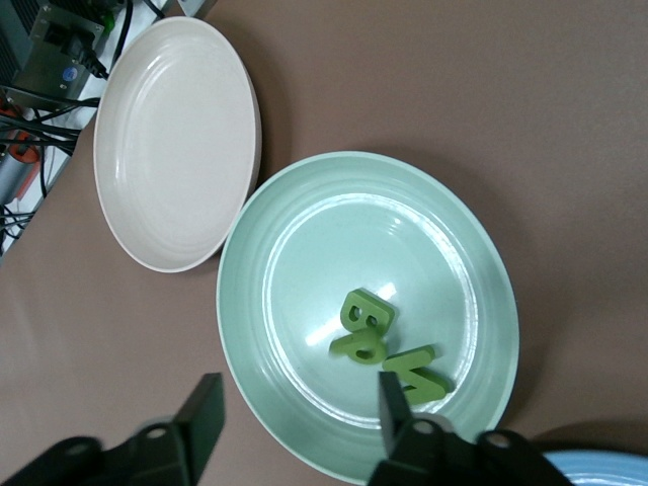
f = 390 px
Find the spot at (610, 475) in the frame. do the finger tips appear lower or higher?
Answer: higher
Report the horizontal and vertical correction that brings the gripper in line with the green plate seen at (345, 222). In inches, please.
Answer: right 1.0 inches, up 2.5 inches
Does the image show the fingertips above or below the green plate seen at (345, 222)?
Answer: below
